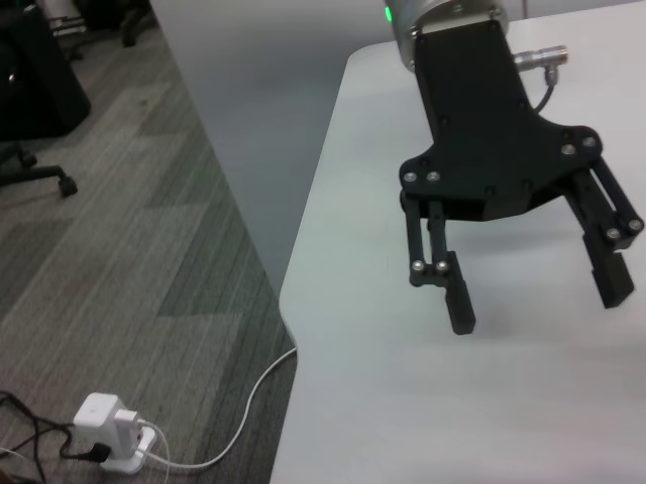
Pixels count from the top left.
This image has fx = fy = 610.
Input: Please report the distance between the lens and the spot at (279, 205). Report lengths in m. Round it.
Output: About 0.87m.
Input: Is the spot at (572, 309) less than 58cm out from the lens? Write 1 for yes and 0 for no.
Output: 1
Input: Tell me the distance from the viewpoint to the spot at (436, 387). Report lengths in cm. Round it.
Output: Roughly 33cm from the viewpoint.
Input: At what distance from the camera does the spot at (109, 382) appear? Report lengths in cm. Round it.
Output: 149cm or so.
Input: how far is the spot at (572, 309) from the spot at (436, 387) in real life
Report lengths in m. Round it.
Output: About 0.09m.
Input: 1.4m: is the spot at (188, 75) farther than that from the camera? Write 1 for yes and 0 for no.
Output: 0
